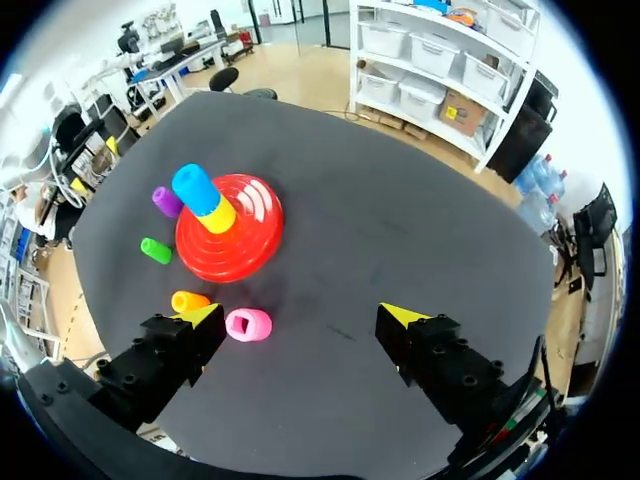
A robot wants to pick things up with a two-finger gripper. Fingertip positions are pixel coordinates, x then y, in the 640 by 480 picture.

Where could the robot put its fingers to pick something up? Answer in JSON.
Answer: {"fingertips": [[152, 264], [164, 238]]}

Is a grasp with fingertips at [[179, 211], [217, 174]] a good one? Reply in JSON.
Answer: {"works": true}

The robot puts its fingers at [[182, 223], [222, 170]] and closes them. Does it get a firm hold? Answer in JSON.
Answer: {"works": true}

